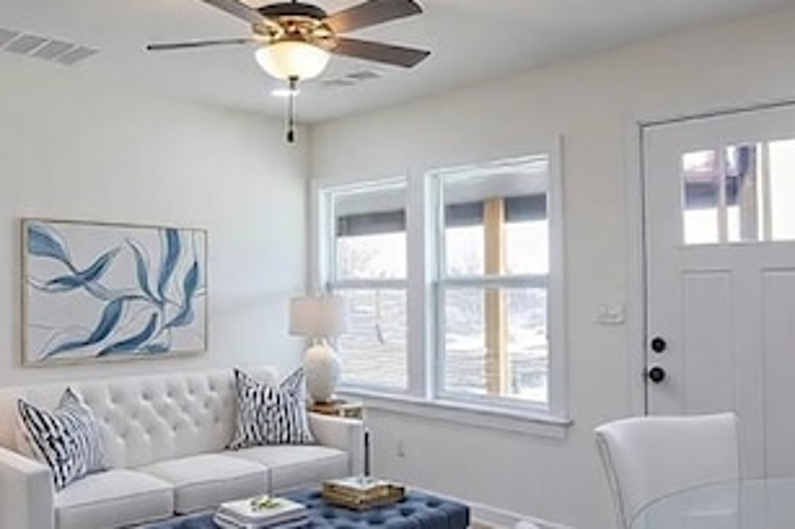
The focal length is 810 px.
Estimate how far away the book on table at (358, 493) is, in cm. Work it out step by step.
Edges: (319, 493), (406, 493)
True size ≈ 37.3 cm
Size in the image = 406 - 319 = 87 px
Depth = focal length · true size / size in the image = 810 · 37.3 / 87 = 347.3 cm
